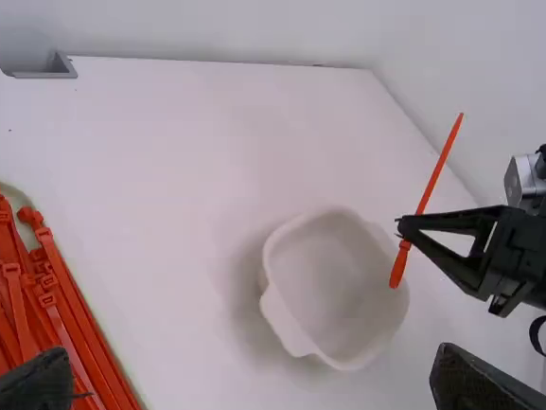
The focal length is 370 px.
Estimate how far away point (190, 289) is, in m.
0.31
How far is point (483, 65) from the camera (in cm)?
79.0
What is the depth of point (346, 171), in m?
0.57
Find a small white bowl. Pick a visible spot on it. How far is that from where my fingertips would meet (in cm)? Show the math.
Where the fingertips would meet: pixel (253, 365), depth ≈ 9.5 cm
Small white bowl: pixel (328, 285), depth ≈ 40.8 cm
Forward = object depth - fingertip depth = 40.8 - 9.5 = 31.3 cm
Right of the fingertips ≈ 8.5 cm
Down from the fingertips ≈ 2.6 cm
Distance = √(forward² + right² + down²) = √(31.3² + 8.5² + 2.6²) = 32.5 cm
